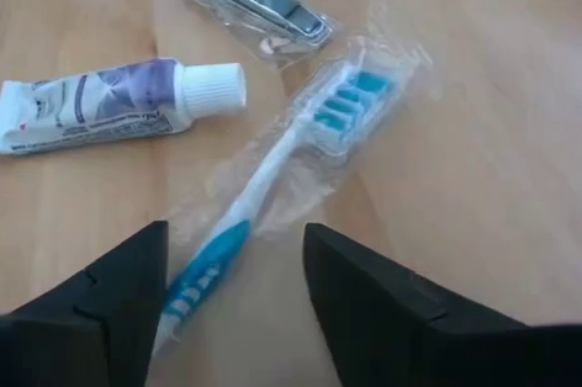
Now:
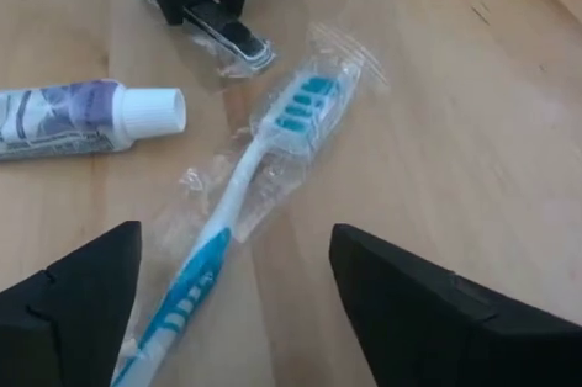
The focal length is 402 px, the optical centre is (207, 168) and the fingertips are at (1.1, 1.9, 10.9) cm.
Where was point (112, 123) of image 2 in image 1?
[174, 101]
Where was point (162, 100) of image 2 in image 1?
[224, 74]
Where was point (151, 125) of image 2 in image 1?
[213, 101]
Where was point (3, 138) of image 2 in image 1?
[60, 124]
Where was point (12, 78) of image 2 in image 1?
[61, 69]
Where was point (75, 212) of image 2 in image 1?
[136, 197]
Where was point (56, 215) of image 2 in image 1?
[117, 200]
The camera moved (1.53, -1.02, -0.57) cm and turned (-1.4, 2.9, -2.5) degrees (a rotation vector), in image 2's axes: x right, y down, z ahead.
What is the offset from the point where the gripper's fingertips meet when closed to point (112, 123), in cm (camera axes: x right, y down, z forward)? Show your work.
In image 1: (174, 101)
Lens distortion: small
With the camera's turn undone = (174, 101) rotated by (1.4, -2.9, 2.5) degrees = (156, 89)
Shift in x = 156 - 112 = 44 px
Pixels from centre = 156 - 207 = -51 px
Depth = (focal length × move right - pixels from centre × move ahead) / shift = (402 × 1.53 - (-51) × (-0.57)) / 44 = (615.06 - 29.07) / 44 = 585.99 / 44 = 13.3 cm
Right of the camera = (x - centre x) × depth / focal length = (112 - 207) × 13.3 / 402 = -3.1 cm
Down from the camera = (y - centre y) × depth / focal length = (123 - 168) × 13.3 / 402 = -1.5 cm
Offset = (right, down, depth) - fingertips = (-3.1, -1.5, 13.3) - (1.1, 1.9, 10.9) = (-4.2, -3.4, 2.4) cm
If I closed now, would that point be between the fingertips? no
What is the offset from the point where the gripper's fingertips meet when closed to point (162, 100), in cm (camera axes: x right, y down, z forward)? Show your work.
In image 1: (224, 74)
Lens distortion: small
With the camera's turn undone = (224, 74) rotated by (1.4, -2.9, 2.5) degrees = (208, 64)
Shift in x = 208 - 162 = 46 px
Pixels from centre = 208 - 207 = 1 px
Depth = (focal length × move right - pixels from centre × move ahead) / shift = (402 × 1.53 - 1 × (-0.57)) / 46 = (615.06 - (-0.57)) / 46 = 615.63 / 46 = 13.4 cm
Right of the camera = (x - centre x) × depth / focal length = (162 - 207) × 13.4 / 402 = -1.5 cm
Down from the camera = (y - centre y) × depth / focal length = (100 - 168) × 13.4 / 402 = -2.3 cm
Offset = (right, down, depth) - fingertips = (-1.5, -2.3, 13.4) - (1.1, 1.9, 10.9) = (-2.6, -4.2, 2.5) cm
If I closed now, would that point be between the fingertips? no
